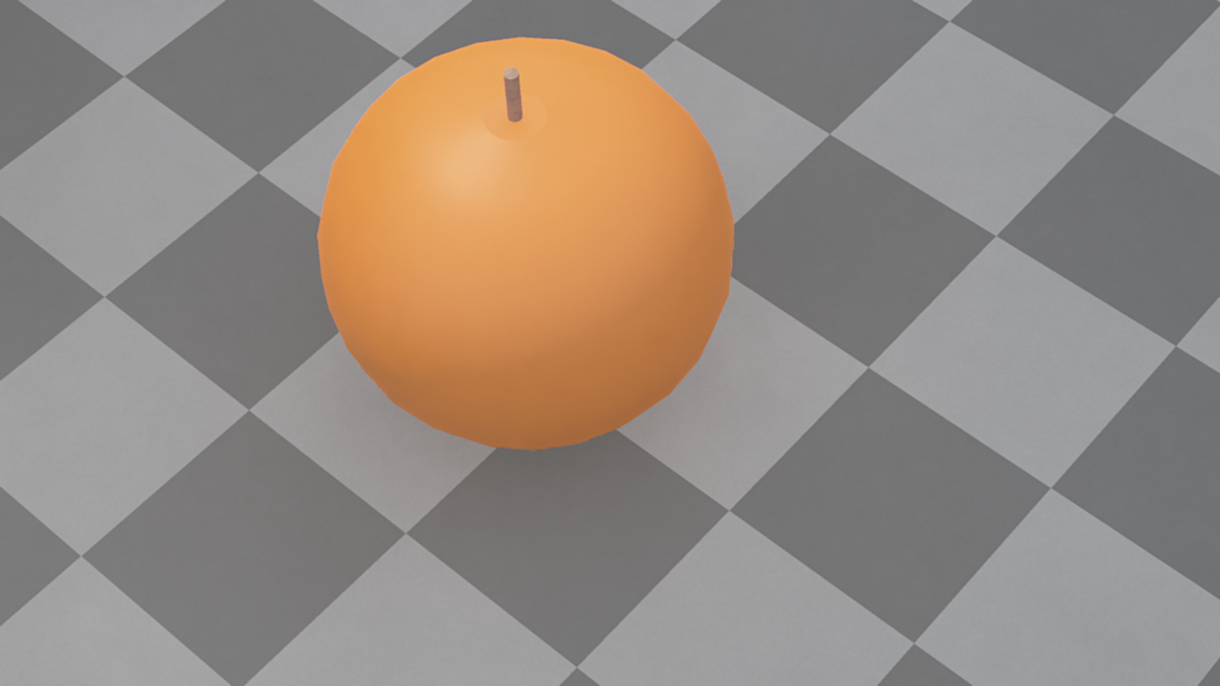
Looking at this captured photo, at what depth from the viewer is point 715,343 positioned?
1.310 ft

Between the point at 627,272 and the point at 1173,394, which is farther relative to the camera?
the point at 1173,394

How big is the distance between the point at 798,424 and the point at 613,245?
0.066m

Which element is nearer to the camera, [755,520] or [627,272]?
[627,272]

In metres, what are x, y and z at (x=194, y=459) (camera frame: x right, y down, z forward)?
(-0.075, 0.021, 0.388)

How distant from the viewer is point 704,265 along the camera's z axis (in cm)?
35.3

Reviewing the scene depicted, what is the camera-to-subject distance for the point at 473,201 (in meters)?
0.339

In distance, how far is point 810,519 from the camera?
0.377 meters

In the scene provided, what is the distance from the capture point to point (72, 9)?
0.454 m

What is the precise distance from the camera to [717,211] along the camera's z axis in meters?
0.358

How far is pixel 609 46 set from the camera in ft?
1.457

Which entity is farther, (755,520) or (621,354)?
(755,520)

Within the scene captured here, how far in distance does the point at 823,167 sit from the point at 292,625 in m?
0.139

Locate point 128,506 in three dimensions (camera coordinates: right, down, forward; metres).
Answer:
(-0.086, 0.029, 0.382)

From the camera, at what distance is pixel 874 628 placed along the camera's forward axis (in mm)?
364

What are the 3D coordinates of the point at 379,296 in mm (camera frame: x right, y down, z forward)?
(-37, -7, 347)

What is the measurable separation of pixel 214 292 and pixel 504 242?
93mm

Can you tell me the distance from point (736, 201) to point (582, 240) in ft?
0.283

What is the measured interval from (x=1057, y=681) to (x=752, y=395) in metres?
0.076

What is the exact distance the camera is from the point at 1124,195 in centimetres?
41.7

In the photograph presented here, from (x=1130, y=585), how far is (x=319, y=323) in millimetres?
155
